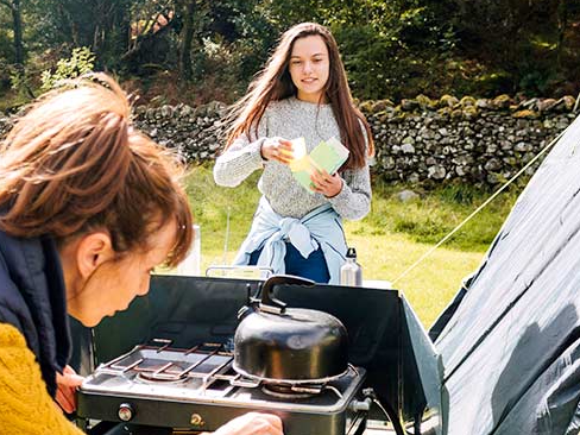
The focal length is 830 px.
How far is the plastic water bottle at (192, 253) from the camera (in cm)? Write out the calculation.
Opposite edges: (194, 223), (194, 276)
True size ≈ 15.3 cm
Apparent size = 276 − 223 = 53 px
Depth = focal length × true size / apparent size = 830 × 15.3 / 53 = 239.6 cm
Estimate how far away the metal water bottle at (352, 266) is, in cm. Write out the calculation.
Opposite edges: (351, 247), (351, 286)
True size ≈ 10.5 cm
Apparent size = 286 − 247 = 39 px
Depth = focal length × true size / apparent size = 830 × 10.5 / 39 = 223.5 cm
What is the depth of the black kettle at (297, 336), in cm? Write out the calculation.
Opposite edges: (232, 337), (348, 337)
True size ≈ 22.6 cm
Apparent size = 348 − 232 = 116 px
Depth = focal length × true size / apparent size = 830 × 22.6 / 116 = 161.7 cm
